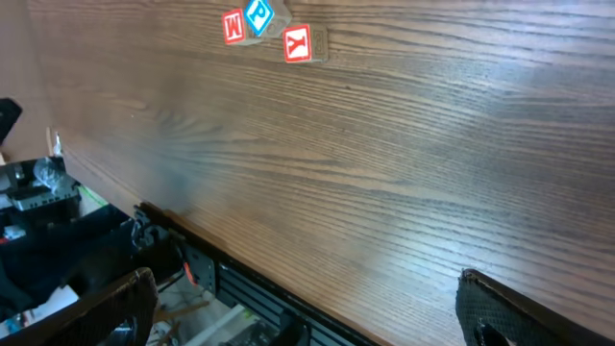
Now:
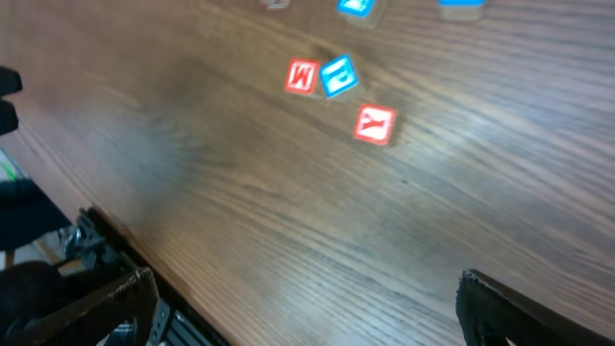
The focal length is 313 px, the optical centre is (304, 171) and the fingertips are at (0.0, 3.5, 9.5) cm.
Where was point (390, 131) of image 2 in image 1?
[310, 45]
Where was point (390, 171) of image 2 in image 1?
[334, 82]
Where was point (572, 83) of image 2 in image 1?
out of view
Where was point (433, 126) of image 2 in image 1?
[354, 25]
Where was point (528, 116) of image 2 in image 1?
out of view
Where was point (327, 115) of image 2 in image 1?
[272, 54]
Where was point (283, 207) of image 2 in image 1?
[266, 148]
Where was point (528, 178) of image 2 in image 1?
[445, 41]
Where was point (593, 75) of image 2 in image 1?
out of view
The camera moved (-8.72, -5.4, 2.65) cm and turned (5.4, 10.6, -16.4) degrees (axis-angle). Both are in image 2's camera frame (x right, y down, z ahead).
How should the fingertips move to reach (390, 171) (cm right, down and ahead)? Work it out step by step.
Match in image 1: (334, 82)
Lens distortion: small
With the camera's turn undone = (334, 82) rotated by (-5.4, -10.6, 16.4) degrees = (296, 117)
Disparity in x = 296 - 390 = -94 px
Pixels from centre = 296 - 304 = -8 px
Depth = (focal length * move right - pixels from centre * move ahead) / disparity = (313 * (-8.72) - (-8) * 2.65) / (-94) = (-2729.36 - (-21.2)) / (-94) = -2708.16 / (-94) = 28.8 cm
Right of the camera = (x - centre x) * depth / focal length = (390 - 304) * 28.8 / 313 = 7.9 cm
Down from the camera = (y - centre y) * depth / focal length = (171 - 171) * 28.8 / 313 = 0.0 cm
From the fingertips = (right, down, depth) - fingertips = (7.9, 0.0, 28.8) - (0.0, 3.5, 9.5) = (7.9, -3.5, 19.3) cm
Between the fingers? no
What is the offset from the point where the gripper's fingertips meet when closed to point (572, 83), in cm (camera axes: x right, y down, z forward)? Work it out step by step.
Match in image 1: out of view, so can't triangulate
Depth by eye ~ 22.1 cm
Right of the camera ~ 19.2 cm
Down from the camera ~ -6.3 cm
From the fingertips = (right, down, depth) - fingertips = (19.2, -6.3, 22.1) - (0.0, 3.5, 9.5) = (19.2, -9.8, 12.6) cm
Between the fingers? no
